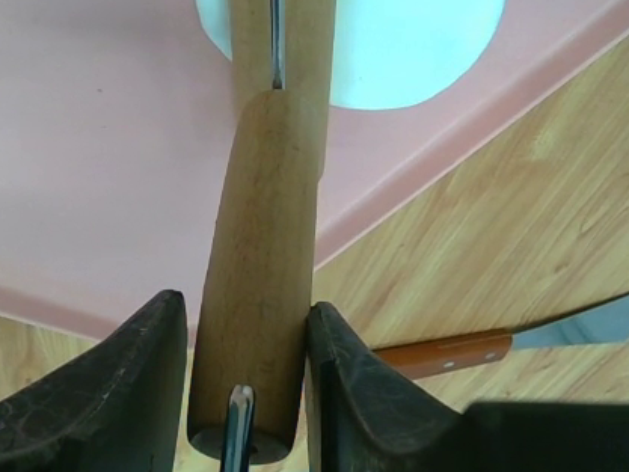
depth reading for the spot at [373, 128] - 10.1 in
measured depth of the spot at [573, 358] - 20.0 in
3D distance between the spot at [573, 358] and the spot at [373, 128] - 13.1 in
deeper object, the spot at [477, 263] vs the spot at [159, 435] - the spot at [477, 263]
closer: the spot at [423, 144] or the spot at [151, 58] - the spot at [151, 58]
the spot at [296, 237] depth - 5.7 in
